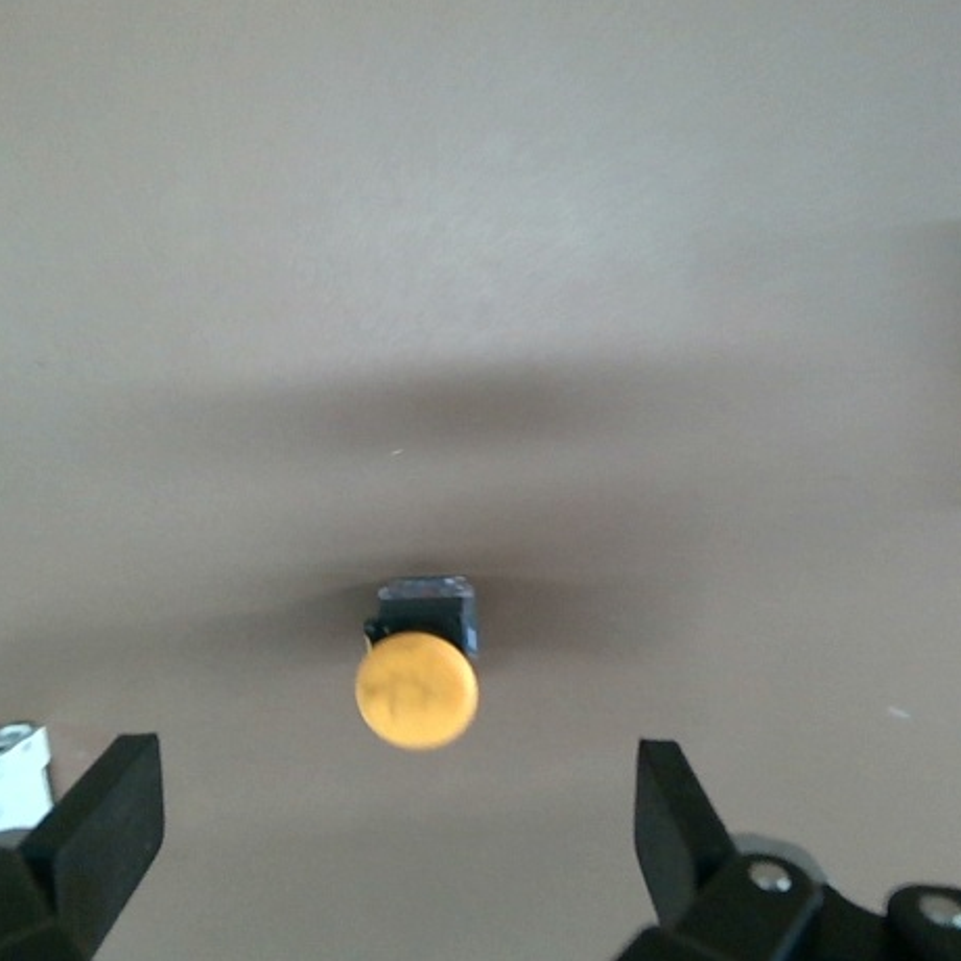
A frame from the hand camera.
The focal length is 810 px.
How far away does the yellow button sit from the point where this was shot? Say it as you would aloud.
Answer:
Twenty-six centimetres.
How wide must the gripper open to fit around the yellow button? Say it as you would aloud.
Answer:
Four centimetres.
